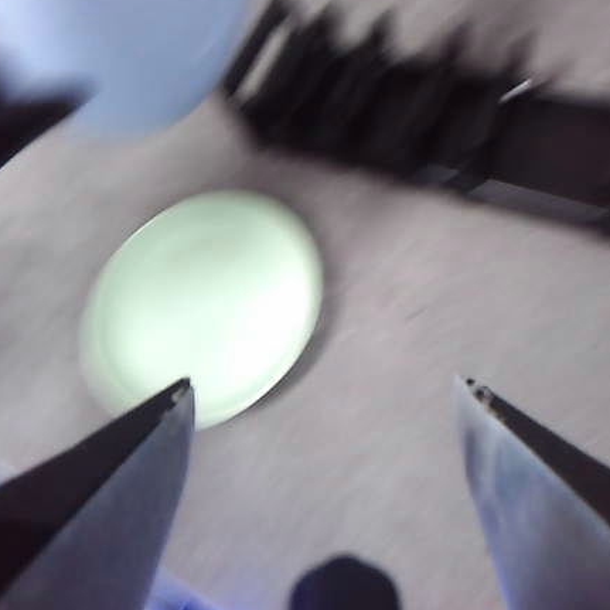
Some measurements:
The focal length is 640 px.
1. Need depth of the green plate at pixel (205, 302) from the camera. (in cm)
Roughly 53.5 cm
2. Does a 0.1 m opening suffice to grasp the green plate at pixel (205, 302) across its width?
Nope
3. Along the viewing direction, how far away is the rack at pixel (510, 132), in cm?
Roughly 51.3 cm
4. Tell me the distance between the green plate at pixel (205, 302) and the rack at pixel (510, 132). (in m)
Roughly 0.285 m
